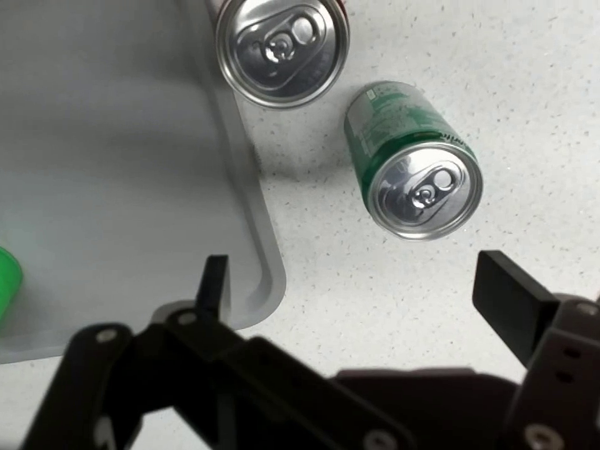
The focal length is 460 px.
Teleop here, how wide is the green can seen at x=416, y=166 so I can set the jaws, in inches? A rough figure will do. 2
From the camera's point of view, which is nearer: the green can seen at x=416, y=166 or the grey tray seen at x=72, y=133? green can
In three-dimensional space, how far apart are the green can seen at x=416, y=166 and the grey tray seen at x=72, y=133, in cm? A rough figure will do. 24
